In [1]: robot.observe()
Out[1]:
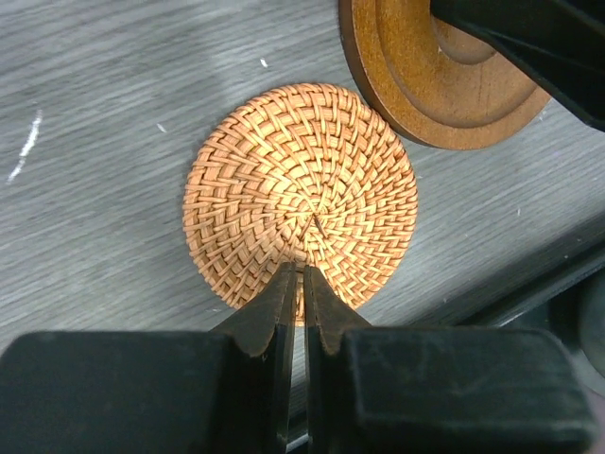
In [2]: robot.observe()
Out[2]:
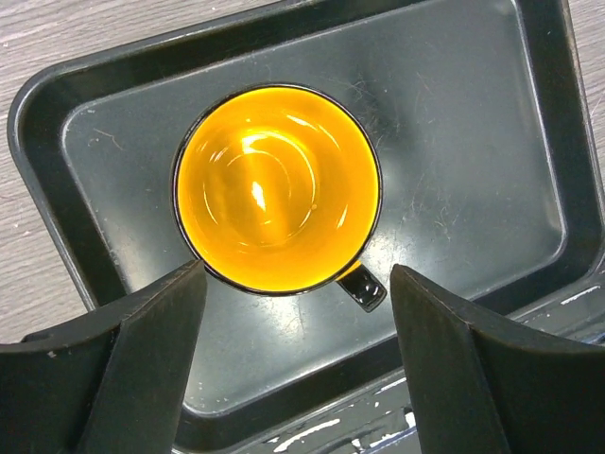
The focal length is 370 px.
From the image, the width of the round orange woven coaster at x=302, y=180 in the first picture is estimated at 10 centimetres.
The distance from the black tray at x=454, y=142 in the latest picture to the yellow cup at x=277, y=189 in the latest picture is 14 centimetres.
